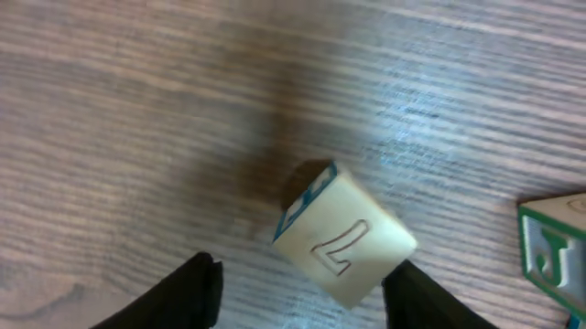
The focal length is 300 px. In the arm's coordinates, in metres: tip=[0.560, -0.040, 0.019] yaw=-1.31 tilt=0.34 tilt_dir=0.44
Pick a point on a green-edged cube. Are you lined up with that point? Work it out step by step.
Green-edged cube: at (554, 251)
Spot straight below the gripper: (295, 243)
Gap right in the image ≈ 0.081 m
Gap up in the image ≈ 0.008 m (as if seen from straight overhead; perspective puts the point's pixel below the landing spot)
Image right, in the arm's axes = (cos(yaw), sin(yaw)) = (cos(-1.31), sin(-1.31)) = (0.258, -0.966)
Image up, in the arm's axes = (-sin(yaw), cos(yaw)) = (0.966, 0.258)
Move = gap right · image right + gap up · image up = 0.081 · (0.258, -0.966) + 0.008 · (0.966, 0.258) = (0.029, -0.076) m
New position = tip + move = (0.560, -0.040) + (0.029, -0.076) = (0.589, -0.116) m
Distance to move = √(0.029² + (-0.076)²) = 0.081 m
Lined up (within 0.02 m)? 0.081 ≥ 0.02, so no
